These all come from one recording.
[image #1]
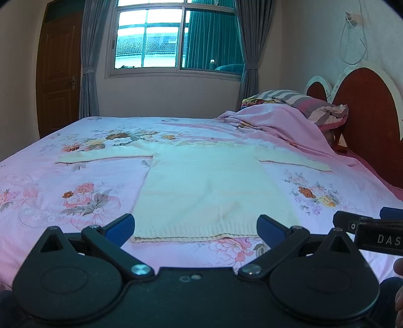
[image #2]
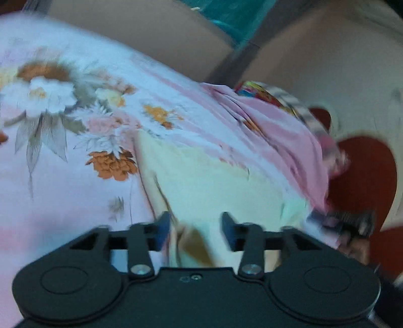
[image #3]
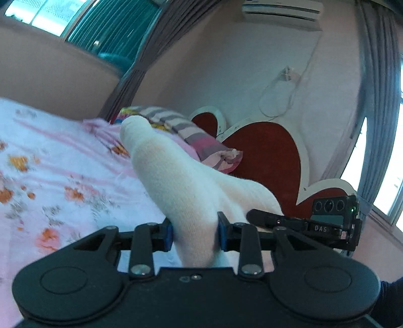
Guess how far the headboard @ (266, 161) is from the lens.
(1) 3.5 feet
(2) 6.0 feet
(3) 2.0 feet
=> 1
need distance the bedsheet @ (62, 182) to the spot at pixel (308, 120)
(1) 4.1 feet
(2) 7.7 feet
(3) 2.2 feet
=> 1
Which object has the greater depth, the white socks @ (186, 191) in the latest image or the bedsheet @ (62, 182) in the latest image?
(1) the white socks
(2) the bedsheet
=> 2
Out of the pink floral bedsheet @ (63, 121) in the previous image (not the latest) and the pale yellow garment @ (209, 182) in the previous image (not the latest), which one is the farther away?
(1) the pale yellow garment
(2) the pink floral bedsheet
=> 1
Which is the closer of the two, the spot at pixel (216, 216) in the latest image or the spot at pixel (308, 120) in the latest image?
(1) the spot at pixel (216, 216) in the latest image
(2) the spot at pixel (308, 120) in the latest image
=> 1
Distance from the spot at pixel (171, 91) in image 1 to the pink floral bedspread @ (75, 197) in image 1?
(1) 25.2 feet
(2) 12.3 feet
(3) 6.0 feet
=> 3
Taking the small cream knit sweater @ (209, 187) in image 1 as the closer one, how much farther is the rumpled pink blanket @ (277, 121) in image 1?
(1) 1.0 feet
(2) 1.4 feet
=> 2
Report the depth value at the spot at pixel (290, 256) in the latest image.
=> 0.2 feet
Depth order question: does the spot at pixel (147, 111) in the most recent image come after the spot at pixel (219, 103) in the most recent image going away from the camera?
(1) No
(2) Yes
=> 1
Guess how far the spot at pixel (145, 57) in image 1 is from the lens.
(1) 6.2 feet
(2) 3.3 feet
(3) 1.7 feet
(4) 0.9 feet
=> 1
